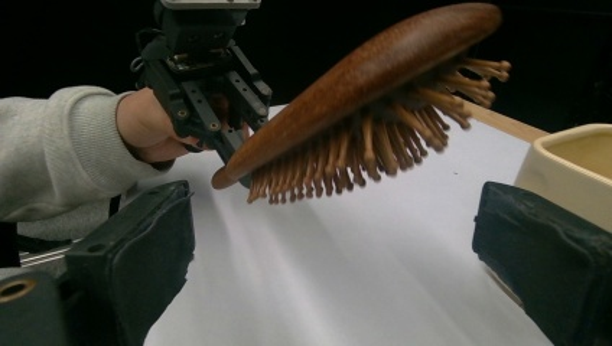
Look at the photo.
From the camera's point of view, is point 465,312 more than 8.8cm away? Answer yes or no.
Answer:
Yes.
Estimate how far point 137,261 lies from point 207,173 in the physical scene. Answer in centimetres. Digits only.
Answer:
32.1
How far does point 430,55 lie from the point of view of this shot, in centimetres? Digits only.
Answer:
9.8
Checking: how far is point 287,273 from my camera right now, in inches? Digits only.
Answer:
9.8
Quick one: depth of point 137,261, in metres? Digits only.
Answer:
0.064
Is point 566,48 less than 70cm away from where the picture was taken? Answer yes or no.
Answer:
No.
